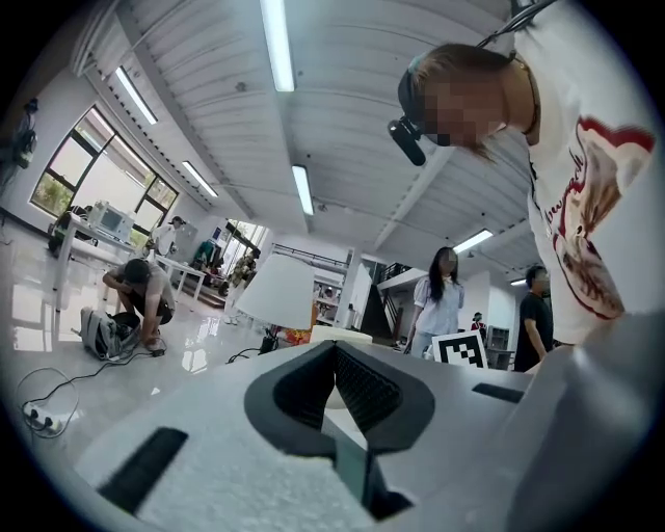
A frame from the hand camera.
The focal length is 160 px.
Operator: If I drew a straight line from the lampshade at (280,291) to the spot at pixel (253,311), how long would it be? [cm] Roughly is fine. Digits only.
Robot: 8
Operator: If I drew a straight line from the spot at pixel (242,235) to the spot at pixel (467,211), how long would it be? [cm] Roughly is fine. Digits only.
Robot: 636
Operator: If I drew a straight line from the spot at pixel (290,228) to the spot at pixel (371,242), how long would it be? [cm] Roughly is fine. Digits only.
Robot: 241
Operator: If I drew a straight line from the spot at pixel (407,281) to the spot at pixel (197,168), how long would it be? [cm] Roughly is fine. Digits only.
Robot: 680
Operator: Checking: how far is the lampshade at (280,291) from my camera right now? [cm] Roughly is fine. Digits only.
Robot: 35
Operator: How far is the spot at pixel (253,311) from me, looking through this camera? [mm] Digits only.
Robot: 321
